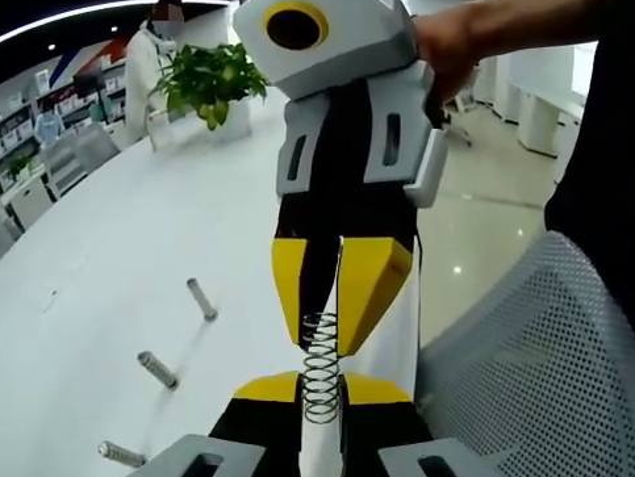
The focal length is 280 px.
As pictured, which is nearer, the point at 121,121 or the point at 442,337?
the point at 442,337

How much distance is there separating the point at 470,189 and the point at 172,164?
2070 mm

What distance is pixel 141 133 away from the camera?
1240mm

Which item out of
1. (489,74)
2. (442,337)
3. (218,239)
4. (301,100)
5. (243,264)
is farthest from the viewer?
(489,74)

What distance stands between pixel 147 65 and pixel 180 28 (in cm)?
518.9

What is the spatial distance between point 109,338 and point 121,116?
5.025m

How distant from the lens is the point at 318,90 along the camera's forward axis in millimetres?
131

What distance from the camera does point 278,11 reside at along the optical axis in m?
0.085

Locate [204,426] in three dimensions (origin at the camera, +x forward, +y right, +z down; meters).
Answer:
(0.193, -0.103, 0.167)

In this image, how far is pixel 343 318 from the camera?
98mm

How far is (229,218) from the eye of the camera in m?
0.446

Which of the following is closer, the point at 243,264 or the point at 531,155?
the point at 243,264

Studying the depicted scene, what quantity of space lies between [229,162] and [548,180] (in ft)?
9.617

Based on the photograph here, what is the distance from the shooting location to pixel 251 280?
1.092ft

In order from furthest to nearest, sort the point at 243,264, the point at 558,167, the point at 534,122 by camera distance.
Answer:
the point at 534,122 > the point at 558,167 > the point at 243,264

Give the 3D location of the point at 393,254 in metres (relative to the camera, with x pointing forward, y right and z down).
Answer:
(0.093, 0.026, 0.005)

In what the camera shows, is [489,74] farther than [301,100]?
Yes

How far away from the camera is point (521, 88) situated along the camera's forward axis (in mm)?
2491

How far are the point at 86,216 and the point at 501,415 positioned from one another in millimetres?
876

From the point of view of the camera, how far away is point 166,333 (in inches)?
10.85

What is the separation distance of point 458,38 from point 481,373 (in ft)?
0.779

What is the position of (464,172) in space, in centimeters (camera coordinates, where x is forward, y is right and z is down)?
(218.9, 130.7, -59.6)

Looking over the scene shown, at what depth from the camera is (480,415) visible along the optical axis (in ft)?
0.488
